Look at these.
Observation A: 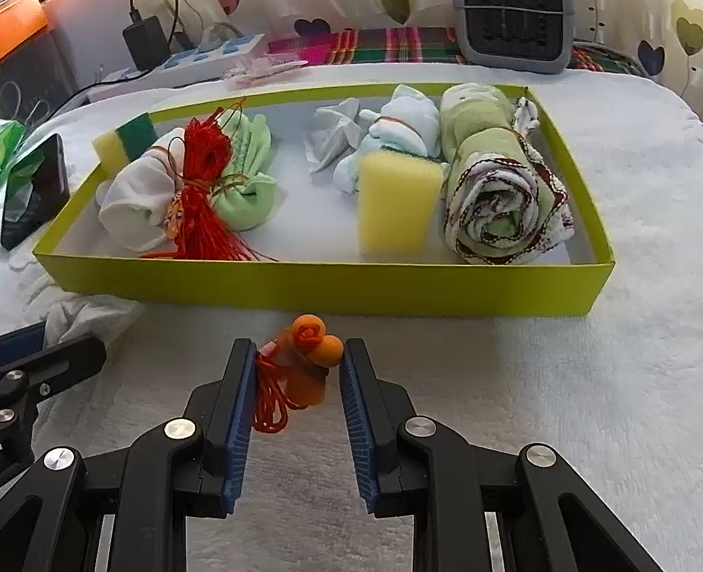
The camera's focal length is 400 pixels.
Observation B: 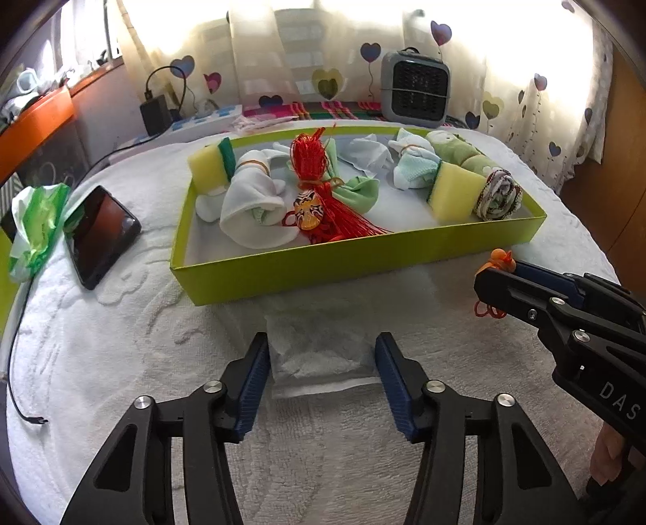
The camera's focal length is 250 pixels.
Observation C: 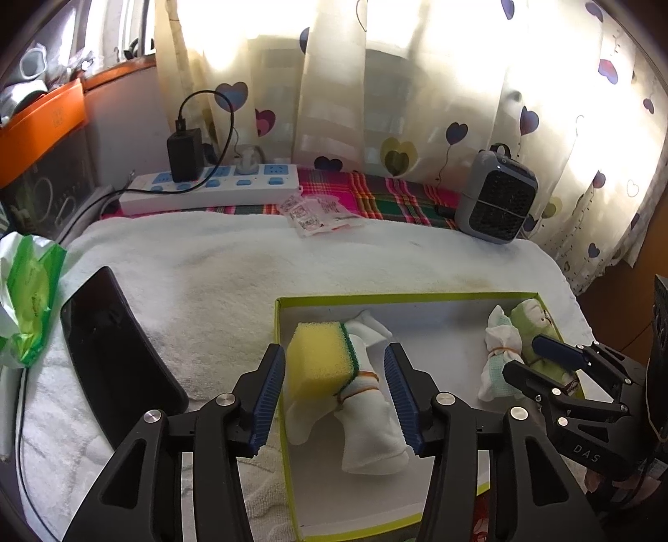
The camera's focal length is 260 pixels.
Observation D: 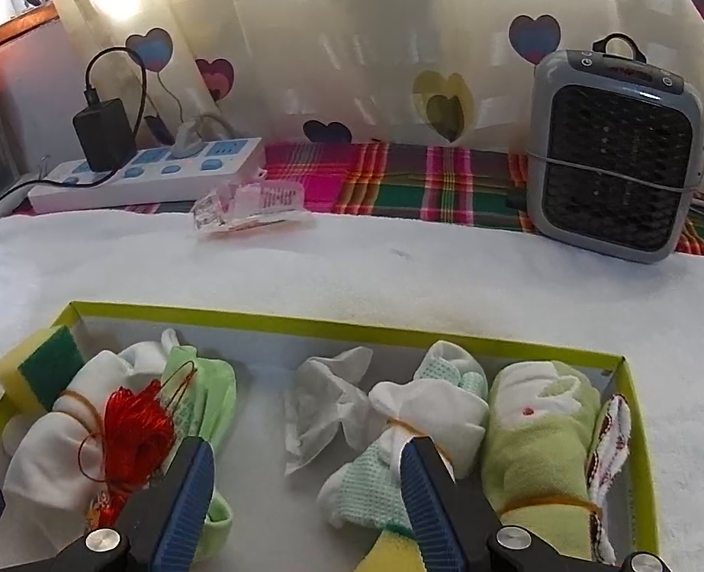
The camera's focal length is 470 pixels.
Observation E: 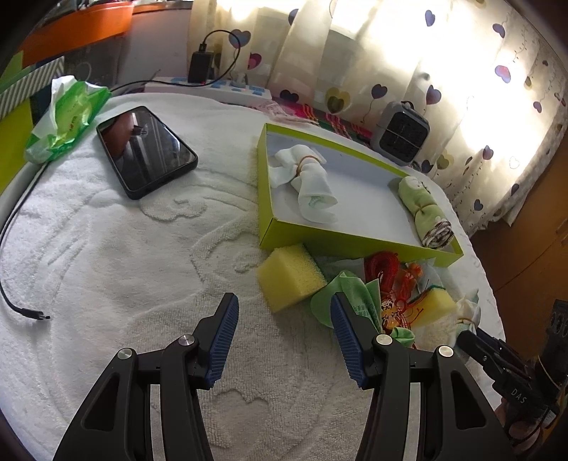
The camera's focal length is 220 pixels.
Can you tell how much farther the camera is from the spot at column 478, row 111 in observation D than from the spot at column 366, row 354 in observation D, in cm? around 20.1 centimeters
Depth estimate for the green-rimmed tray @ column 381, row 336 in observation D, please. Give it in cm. around 19.8 centimeters
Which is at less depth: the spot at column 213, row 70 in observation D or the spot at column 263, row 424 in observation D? the spot at column 263, row 424 in observation D
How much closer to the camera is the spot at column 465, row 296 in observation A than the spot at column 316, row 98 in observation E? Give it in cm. 29.8 centimeters
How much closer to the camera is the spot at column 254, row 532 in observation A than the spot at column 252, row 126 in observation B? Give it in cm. 15.6 centimeters
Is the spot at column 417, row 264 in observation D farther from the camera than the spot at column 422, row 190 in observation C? no
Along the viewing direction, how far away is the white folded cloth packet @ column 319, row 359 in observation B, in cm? around 11.5 centimeters
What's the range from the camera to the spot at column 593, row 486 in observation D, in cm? around 12.9 centimeters
